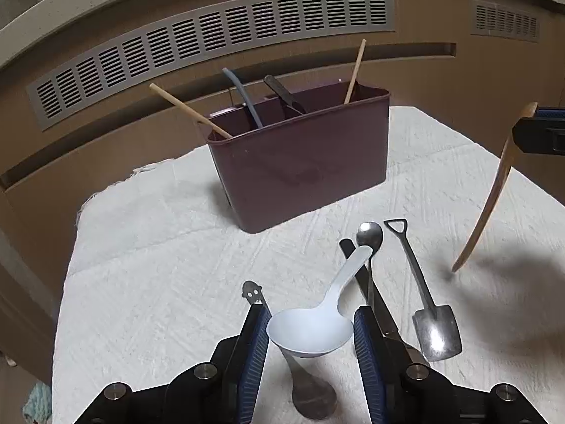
**Which sits closer to the camera, the white plastic spoon at column 308, row 333 or the smiley-handled spoon at column 313, row 398, in this frame?
[A] the smiley-handled spoon
[B] the white plastic spoon**
B

**The shovel-shaped spoon at column 435, row 333 and the white cloth at column 158, row 293: which one is nearer to the camera?
[A] the white cloth
[B] the shovel-shaped spoon**
B

**the maroon utensil holder at column 303, row 173 how wide
[A] 11.5 centimeters
[B] 21.3 centimeters**
A

**How long would a straight line from the white cloth at column 158, row 293 to the maroon utensil holder at column 303, row 173 be?
[A] 18.0 centimeters
[B] 54.0 centimeters
[C] 31.2 centimeters
[D] 93.4 centimeters**
A

